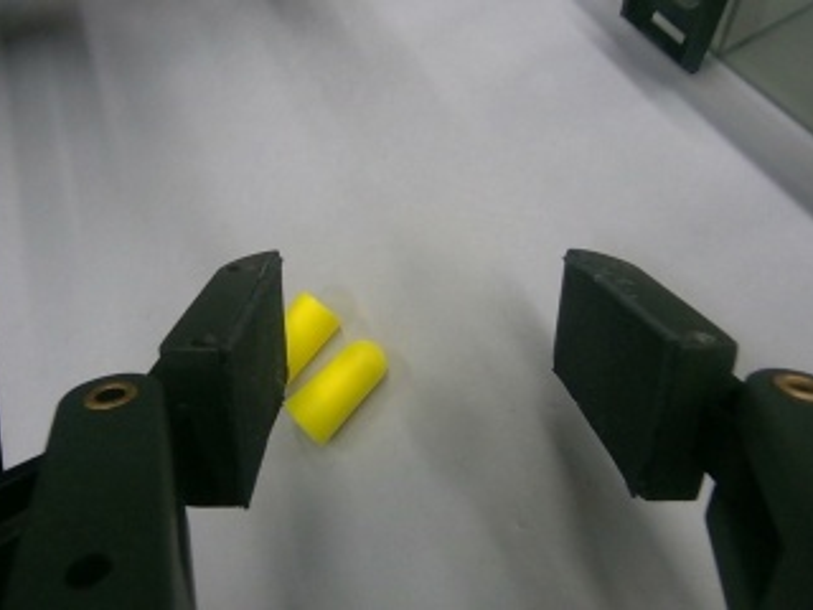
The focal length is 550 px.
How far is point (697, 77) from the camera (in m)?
0.140
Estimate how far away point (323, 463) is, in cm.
12.4
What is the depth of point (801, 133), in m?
0.126
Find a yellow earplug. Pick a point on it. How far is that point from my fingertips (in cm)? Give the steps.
Where the fingertips would meet: at (426, 336), depth ≈ 11.2 cm
Yellow earplug: at (326, 400), depth ≈ 11.9 cm
Ahead = object depth − fingertip depth = 11.9 − 11.2 = 0.7 cm
Right of the fingertips ≈ -2.1 cm
Down from the fingertips ≈ 1.4 cm
Straight-line distance = √(ahead² + right² + down²) = √(0.7² + (-2.1)² + 1.4²) = 2.6 cm
